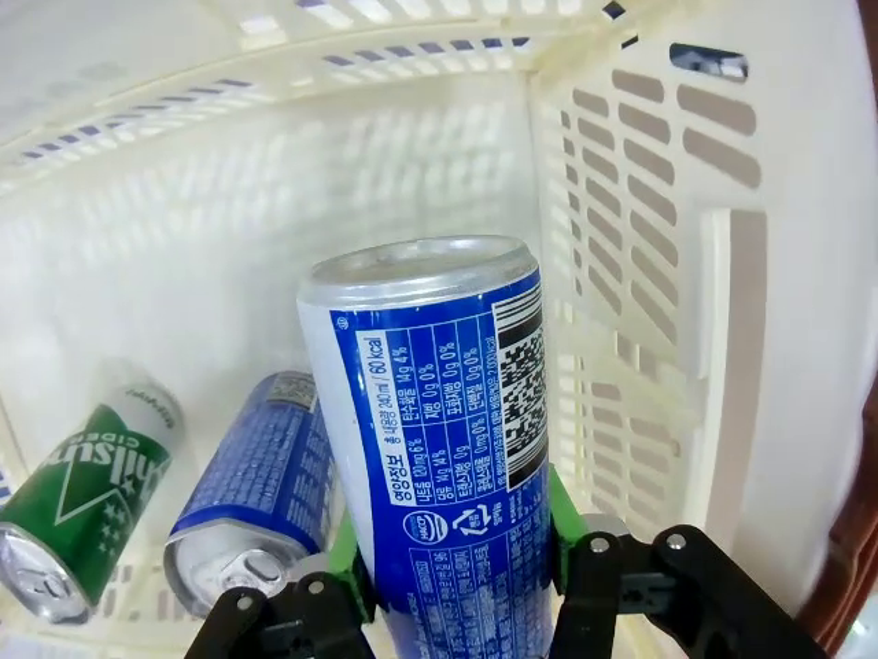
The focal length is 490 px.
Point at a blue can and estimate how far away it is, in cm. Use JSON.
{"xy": [442, 453], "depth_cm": 9.0}
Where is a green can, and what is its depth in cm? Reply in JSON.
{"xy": [82, 488], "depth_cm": 15.2}
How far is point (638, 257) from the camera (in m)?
0.15
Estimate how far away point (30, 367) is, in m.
0.22
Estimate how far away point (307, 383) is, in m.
0.23
